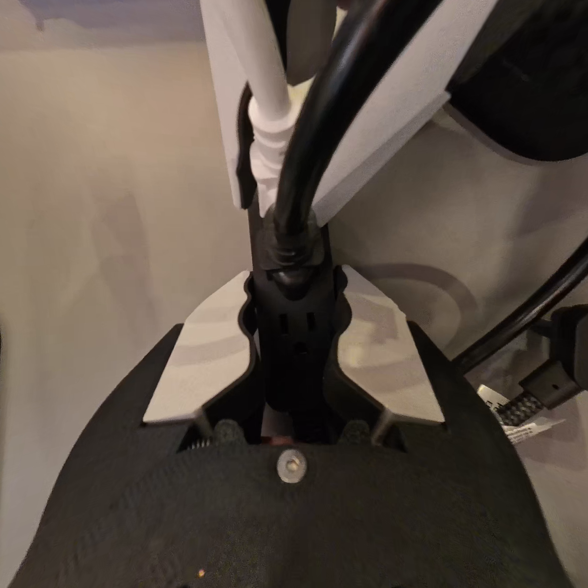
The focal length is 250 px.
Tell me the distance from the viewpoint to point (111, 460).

Depth: 53mm.

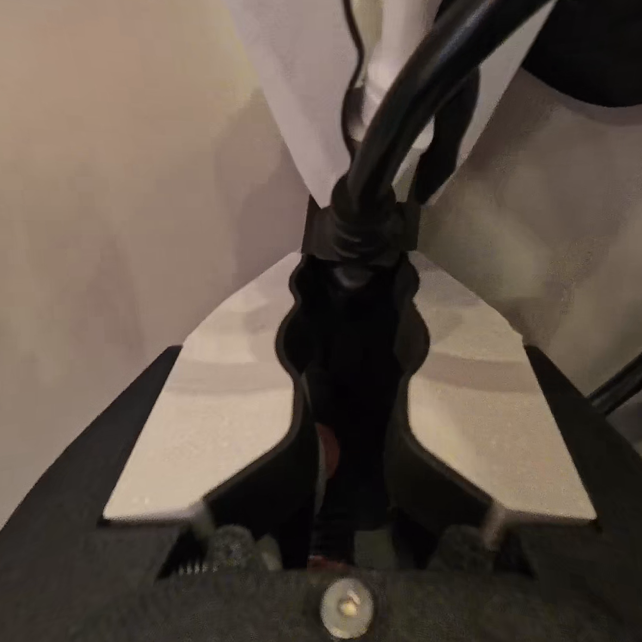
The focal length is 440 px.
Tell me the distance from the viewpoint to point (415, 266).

Depth: 115mm.

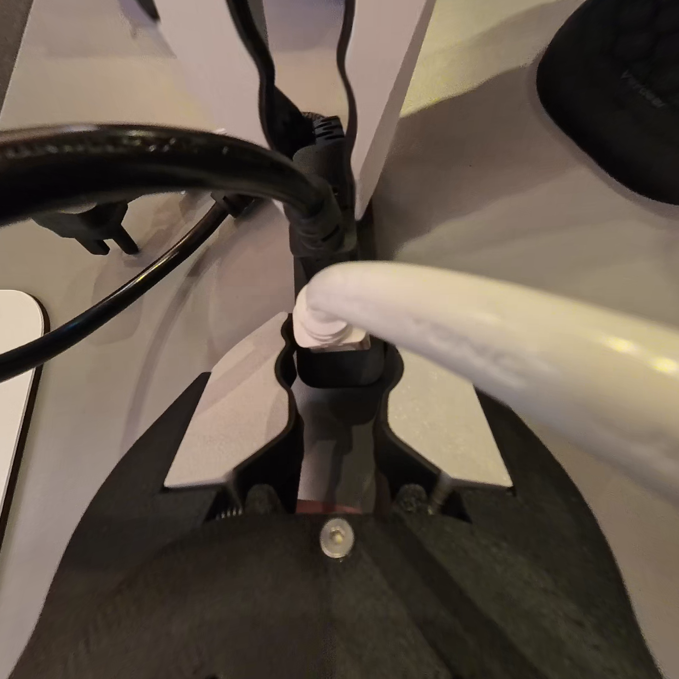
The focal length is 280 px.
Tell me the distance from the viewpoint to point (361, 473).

Depth: 134mm.

